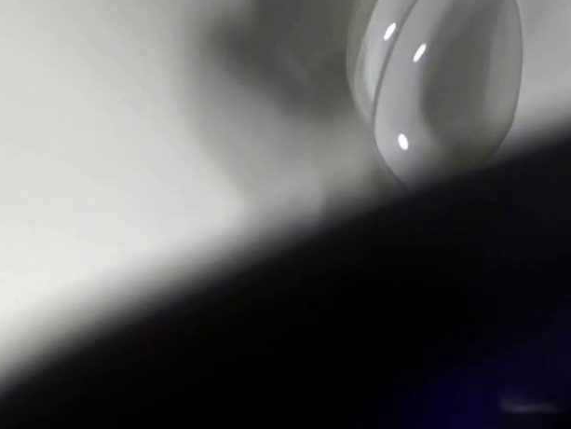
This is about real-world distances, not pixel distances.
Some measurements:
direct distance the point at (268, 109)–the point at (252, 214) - 2.9 cm
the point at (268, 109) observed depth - 16.8 cm
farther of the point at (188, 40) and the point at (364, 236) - the point at (364, 236)
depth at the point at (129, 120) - 15.9 cm
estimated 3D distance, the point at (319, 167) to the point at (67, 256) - 7.0 cm
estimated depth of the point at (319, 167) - 17.7 cm
